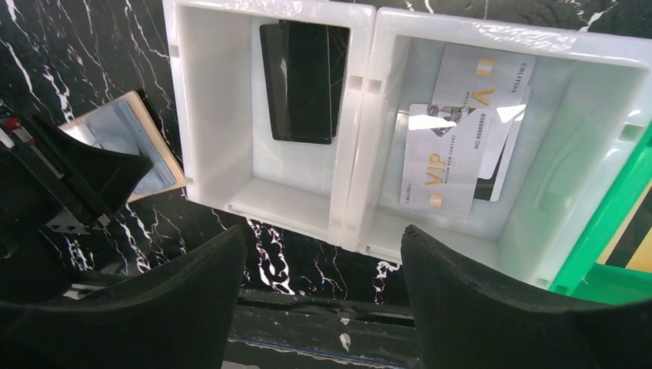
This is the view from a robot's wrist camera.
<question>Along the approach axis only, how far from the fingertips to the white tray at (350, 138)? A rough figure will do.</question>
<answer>0.06 m</answer>
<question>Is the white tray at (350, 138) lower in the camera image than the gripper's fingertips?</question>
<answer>no</answer>
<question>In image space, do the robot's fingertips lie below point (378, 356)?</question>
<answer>no</answer>
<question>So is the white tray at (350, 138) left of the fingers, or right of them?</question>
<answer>right</answer>
